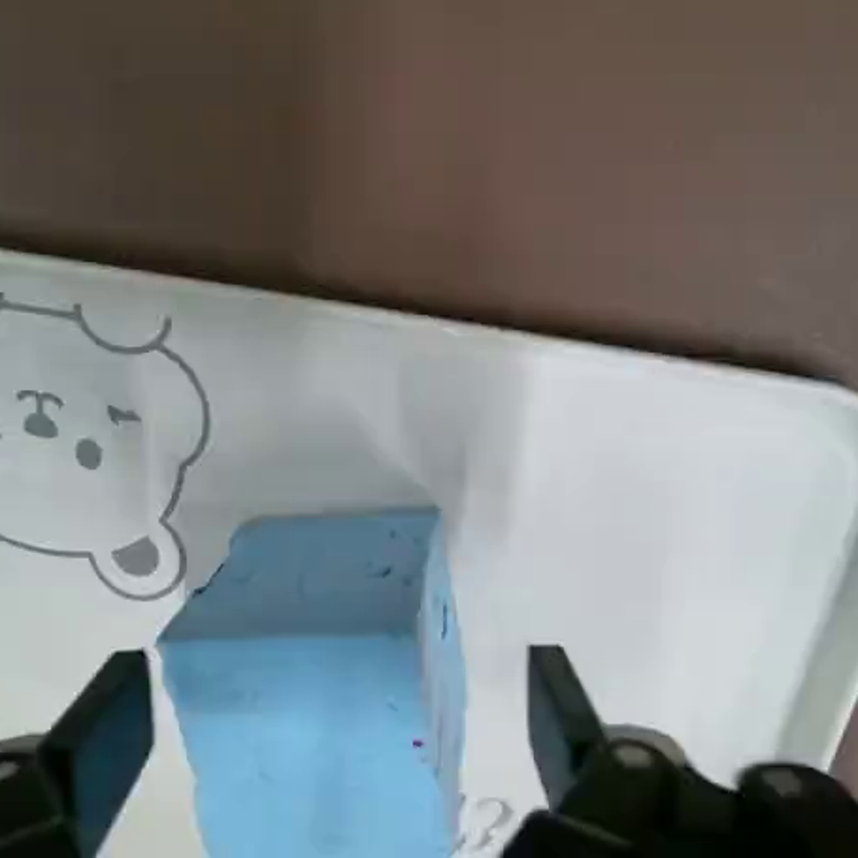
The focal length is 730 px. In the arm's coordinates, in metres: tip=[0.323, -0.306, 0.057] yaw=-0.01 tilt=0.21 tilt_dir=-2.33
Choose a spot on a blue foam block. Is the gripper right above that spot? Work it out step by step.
Blue foam block: pixel (317, 662)
Going straight down, the gripper lands at: (345, 664)
Offset right in the image ~ -0.003 m
Offset up in the image ~ 0.007 m
Image right, in the arm's axes = (cos(yaw), sin(yaw)) = (cos(-0.01), sin(-0.01)) = (1.000, -0.010)
Image up, in the arm's axes = (-sin(yaw), cos(yaw)) = (0.010, 1.000)
Move = offset right * image right + offset up * image up = -0.003 * (1.000, -0.010) + 0.007 * (0.010, 1.000) = (-0.003, 0.007) m
New position = tip + move = (0.323, -0.306) + (-0.003, 0.007) = (0.320, -0.299) m
Length of the move = sqrt((-0.003)**2 + 0.007**2) = 0.008 m
Lined up (within 0.02 m)? 0.008 < 0.02, so yes
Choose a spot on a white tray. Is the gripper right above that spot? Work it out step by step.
White tray: pixel (668, 502)
Going straight down, the gripper lands at: (345, 664)
Offset right in the image ~ 0.077 m
Offset up in the image ~ 0.019 m
Image right, in the arm's axes = (cos(yaw), sin(yaw)) = (cos(-0.01), sin(-0.01)) = (1.000, -0.010)
Image up, in the arm's axes = (-sin(yaw), cos(yaw)) = (0.010, 1.000)
Move = offset right * image right + offset up * image up = 0.077 * (1.000, -0.010) + 0.019 * (0.010, 1.000) = (0.077, 0.018) m
New position = tip + move = (0.323, -0.306) + (0.077, 0.018) = (0.400, -0.288) m
Length of the move = sqrt(0.077**2 + 0.018**2) = 0.079 m
Lined up (within 0.02 m)? 0.079 >= 0.02, so no
